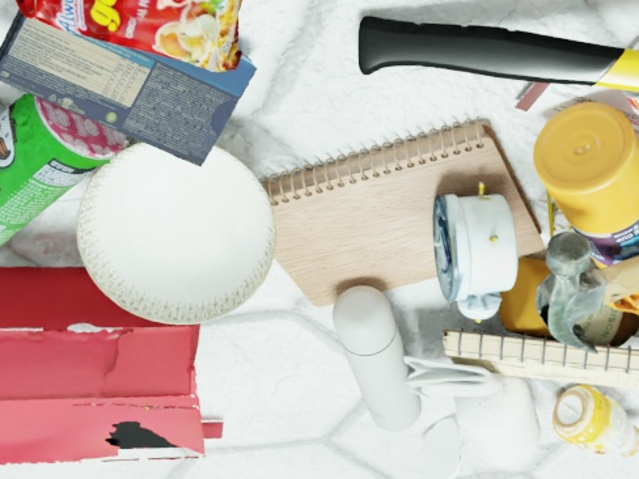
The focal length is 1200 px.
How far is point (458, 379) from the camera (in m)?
1.077
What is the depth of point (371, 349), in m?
1.072
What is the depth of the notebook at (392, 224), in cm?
97.1
